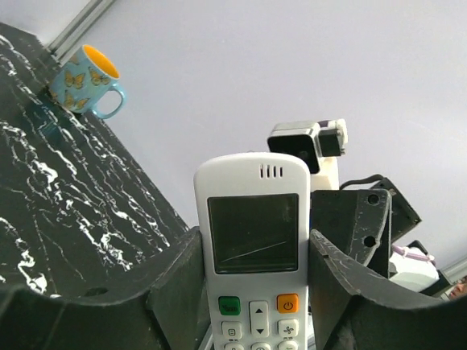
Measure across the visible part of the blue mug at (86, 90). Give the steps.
Physical size ≈ 13.1 cm
Opposite edges: (69, 110), (112, 64)
Size in the image = √((112 − 69)² + (110 − 64)²) = 63 px
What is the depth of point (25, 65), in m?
0.61
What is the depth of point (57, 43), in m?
0.76
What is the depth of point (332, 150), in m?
0.27
